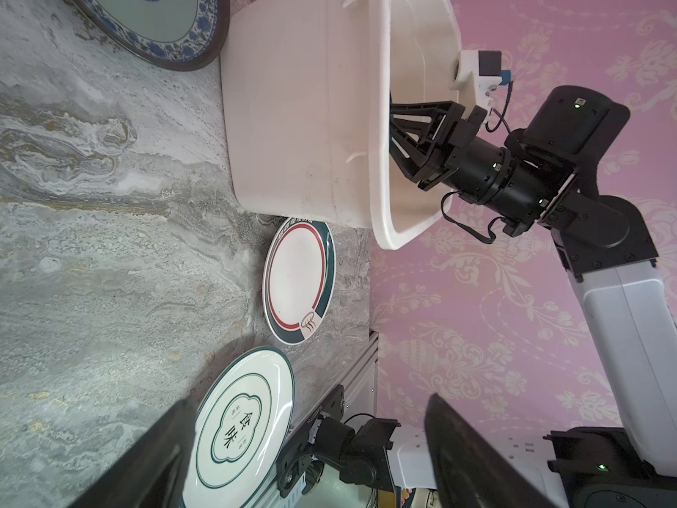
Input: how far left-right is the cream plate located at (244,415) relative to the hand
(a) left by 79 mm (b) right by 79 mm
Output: a
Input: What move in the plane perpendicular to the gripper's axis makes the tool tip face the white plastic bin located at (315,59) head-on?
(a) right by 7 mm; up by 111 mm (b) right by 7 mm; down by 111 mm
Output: a
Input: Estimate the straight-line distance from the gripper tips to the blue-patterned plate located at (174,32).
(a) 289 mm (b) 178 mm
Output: a
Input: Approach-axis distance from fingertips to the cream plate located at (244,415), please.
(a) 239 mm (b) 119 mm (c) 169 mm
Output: c
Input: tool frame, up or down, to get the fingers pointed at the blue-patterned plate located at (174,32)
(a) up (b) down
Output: a
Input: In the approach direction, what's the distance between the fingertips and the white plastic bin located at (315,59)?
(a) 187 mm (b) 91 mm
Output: a
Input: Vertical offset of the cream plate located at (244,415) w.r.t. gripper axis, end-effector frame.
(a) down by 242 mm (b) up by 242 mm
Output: a
